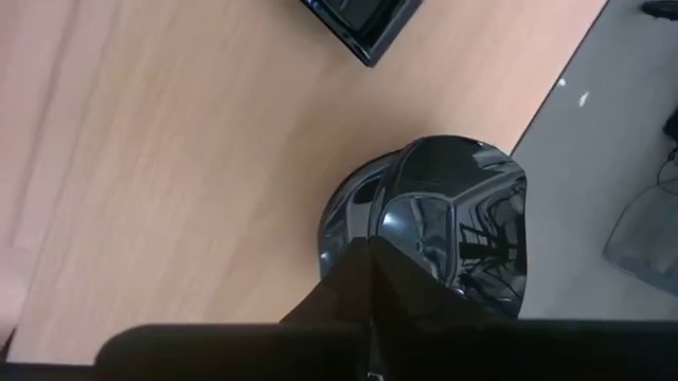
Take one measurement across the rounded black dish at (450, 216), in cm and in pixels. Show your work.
Physical size ≈ 8.1 cm
Opposite edges: (332, 196), (524, 234)
Size in the image = sqrt((524 - 332)^2 + (234 - 196)^2) = 196 px
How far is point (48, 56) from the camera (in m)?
0.111
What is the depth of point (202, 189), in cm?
14.4
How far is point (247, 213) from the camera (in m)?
0.155
